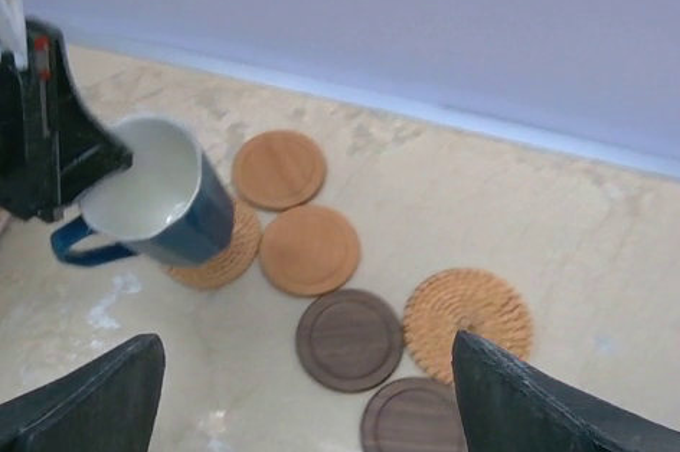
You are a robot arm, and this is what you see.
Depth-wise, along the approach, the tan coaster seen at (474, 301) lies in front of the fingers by 214 mm.
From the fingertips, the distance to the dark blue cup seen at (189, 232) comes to 232 mm.
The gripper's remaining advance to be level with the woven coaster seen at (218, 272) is 247 mm.
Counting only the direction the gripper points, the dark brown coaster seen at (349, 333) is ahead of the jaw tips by 189 mm.
